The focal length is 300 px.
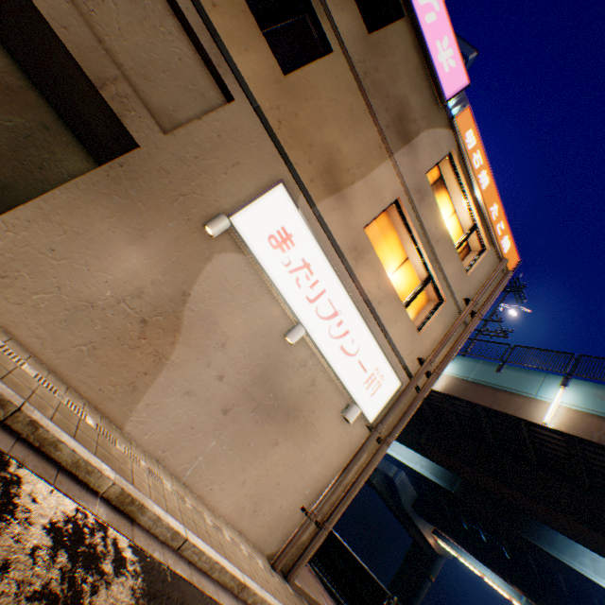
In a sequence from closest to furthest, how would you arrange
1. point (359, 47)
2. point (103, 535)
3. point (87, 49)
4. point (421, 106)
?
point (103, 535) < point (87, 49) < point (359, 47) < point (421, 106)

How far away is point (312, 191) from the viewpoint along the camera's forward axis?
22.8 ft

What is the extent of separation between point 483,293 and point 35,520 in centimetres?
1143

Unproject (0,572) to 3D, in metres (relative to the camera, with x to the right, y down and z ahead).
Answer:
(-2.04, 1.82, 2.04)

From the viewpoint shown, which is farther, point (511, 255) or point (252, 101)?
point (511, 255)

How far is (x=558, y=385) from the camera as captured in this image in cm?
1251

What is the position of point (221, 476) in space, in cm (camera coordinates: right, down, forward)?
(-164, 355, 615)

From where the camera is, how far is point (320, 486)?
7.45 meters

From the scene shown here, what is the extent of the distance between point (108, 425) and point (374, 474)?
102 feet

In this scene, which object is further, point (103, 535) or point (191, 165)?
point (191, 165)

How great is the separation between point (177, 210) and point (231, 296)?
1862mm

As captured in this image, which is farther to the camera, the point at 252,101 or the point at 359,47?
the point at 359,47

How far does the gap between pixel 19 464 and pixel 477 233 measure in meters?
12.4

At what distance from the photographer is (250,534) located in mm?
6543

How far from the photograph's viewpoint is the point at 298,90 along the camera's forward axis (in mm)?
6656

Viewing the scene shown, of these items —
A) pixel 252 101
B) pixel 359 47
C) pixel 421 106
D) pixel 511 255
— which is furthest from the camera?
pixel 511 255

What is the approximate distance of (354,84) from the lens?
24.4ft

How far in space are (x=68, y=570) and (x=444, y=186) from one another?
39.5 ft

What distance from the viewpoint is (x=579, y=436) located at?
10.7 m

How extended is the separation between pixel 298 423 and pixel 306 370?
124 cm

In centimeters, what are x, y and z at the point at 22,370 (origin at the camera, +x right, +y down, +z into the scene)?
(-364, 88, 392)

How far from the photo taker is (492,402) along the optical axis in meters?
13.5

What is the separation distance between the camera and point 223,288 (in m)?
6.00
